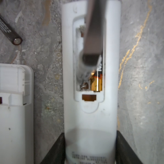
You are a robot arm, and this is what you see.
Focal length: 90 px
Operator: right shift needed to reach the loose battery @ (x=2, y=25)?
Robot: no
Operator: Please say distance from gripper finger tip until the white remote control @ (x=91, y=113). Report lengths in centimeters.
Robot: 3.4
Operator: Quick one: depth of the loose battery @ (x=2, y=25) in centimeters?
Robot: 8.9
